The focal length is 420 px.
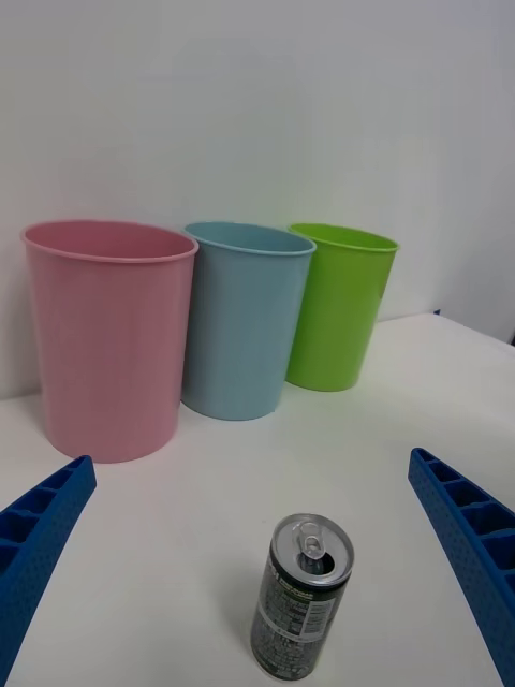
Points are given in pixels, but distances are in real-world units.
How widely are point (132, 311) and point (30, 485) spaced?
200mm

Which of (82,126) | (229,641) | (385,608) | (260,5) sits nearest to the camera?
(229,641)

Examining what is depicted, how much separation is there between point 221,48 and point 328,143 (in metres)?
0.215

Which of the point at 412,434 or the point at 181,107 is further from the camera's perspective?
the point at 412,434

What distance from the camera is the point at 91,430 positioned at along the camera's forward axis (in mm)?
424

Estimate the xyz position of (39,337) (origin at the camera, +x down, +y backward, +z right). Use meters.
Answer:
(-0.008, -0.401, -0.207)

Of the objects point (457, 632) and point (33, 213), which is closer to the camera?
point (457, 632)

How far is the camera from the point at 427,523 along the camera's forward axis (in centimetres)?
42.6

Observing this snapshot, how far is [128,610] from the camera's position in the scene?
310 mm

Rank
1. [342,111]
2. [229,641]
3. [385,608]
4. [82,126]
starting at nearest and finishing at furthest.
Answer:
[229,641], [385,608], [82,126], [342,111]

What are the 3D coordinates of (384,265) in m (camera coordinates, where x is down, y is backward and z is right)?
(-0.108, -0.570, 0.174)

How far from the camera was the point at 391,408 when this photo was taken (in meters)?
0.622

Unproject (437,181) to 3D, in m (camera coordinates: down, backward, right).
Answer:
(-0.326, -0.833, 0.360)

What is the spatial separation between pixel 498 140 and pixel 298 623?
3.301 feet

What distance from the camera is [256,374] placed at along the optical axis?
1.707ft

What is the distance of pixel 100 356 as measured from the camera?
388 millimetres

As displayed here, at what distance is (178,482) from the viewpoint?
0.434 m

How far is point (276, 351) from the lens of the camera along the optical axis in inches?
20.49

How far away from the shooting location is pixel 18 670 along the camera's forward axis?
26.9 centimetres

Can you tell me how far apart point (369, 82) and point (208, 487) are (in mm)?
621

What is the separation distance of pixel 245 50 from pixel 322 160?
194mm

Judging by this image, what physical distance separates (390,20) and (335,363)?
50.3cm

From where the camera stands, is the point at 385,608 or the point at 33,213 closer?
the point at 385,608
